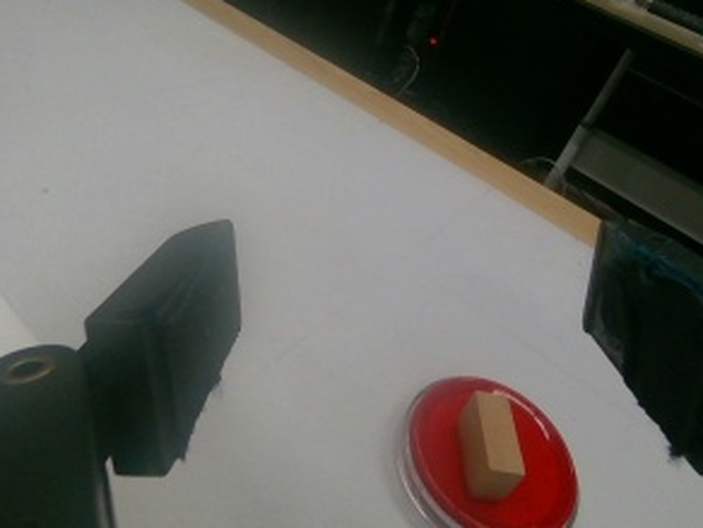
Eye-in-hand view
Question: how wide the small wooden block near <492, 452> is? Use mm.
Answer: 23 mm.

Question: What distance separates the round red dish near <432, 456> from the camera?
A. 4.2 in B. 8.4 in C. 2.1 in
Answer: B.

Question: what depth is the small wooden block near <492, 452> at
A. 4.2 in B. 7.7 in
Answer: B.

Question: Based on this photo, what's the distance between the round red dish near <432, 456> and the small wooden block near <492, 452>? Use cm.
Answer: 2.8 cm.

